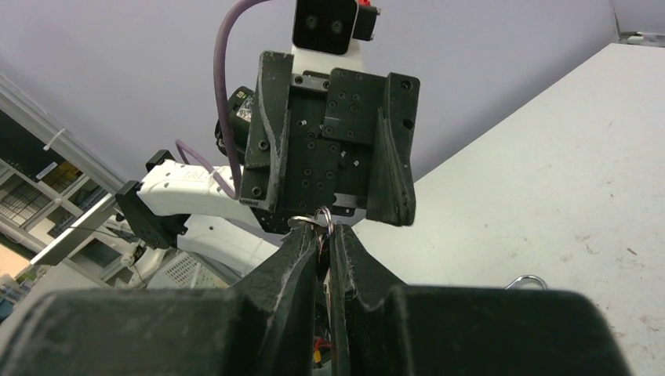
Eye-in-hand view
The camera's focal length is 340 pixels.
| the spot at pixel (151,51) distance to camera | 61.5 cm |
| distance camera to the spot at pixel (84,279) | 261.3 cm |
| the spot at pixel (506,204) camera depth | 58.8 cm |
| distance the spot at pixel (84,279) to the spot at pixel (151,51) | 272.4 cm |
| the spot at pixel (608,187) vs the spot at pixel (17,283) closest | the spot at pixel (608,187) |
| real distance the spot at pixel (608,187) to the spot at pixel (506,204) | 14.3 cm |
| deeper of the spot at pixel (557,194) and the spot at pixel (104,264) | the spot at pixel (104,264) |
